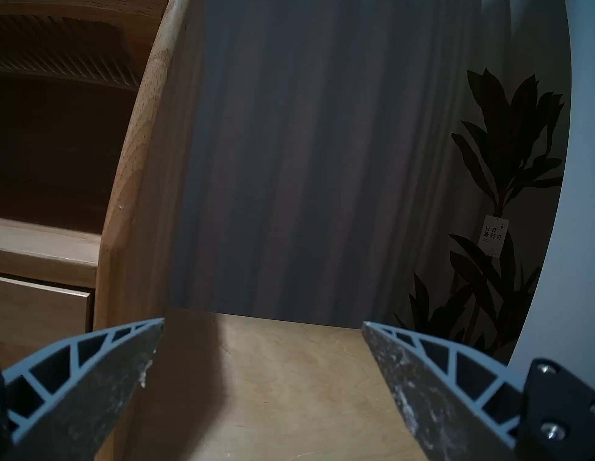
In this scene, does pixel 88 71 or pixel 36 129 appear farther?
pixel 36 129

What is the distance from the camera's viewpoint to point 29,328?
0.128m

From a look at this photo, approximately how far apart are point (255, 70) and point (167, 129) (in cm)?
92.4

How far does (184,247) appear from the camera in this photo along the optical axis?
0.989 meters

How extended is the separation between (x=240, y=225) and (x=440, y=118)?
0.879 m

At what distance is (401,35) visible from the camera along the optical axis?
1088mm

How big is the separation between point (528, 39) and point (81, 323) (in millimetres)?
1876

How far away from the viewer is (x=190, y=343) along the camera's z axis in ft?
1.274

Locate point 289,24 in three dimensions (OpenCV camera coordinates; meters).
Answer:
(-0.017, -0.719, 0.989)

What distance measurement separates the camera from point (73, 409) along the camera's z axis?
0.175ft

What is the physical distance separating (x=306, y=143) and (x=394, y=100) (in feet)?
1.243

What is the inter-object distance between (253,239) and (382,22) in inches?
37.09

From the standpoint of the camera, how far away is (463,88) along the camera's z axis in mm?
1170

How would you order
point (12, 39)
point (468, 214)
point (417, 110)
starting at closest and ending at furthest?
point (12, 39) → point (417, 110) → point (468, 214)

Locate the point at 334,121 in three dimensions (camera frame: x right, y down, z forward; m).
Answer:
(0.134, -0.385, 1.062)

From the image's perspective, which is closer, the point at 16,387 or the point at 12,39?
the point at 16,387

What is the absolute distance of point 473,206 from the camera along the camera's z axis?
4.139ft

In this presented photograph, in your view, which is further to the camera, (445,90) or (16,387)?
(445,90)

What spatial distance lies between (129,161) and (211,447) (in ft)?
0.798

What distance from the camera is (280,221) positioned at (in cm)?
106.2

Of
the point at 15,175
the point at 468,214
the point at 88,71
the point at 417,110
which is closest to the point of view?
the point at 88,71

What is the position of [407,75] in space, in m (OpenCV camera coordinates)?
(0.421, -0.584, 1.106)

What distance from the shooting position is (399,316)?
1239 millimetres
